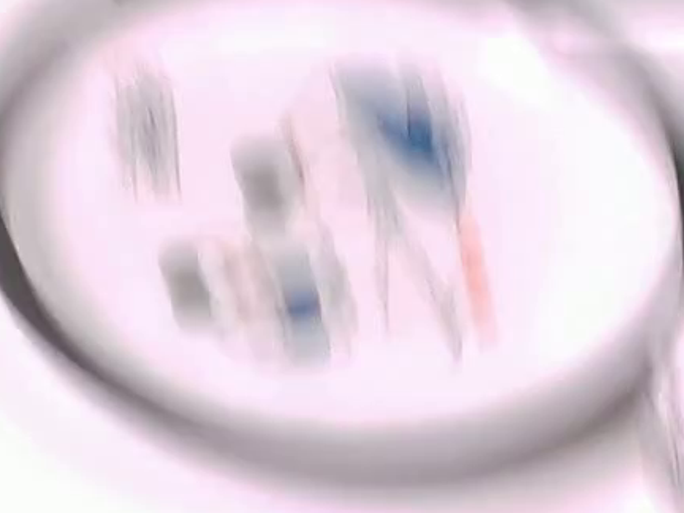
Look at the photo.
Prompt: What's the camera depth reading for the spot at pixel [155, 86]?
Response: 0.415 m

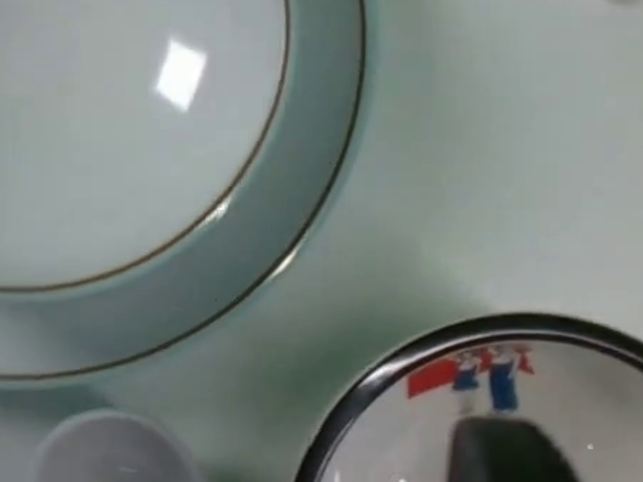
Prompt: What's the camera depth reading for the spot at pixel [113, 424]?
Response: 0.333 m

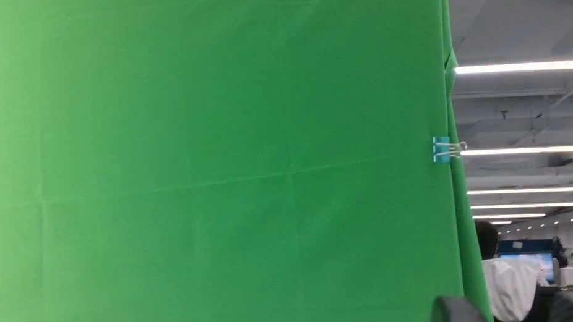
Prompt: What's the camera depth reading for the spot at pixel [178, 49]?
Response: 0.781 m

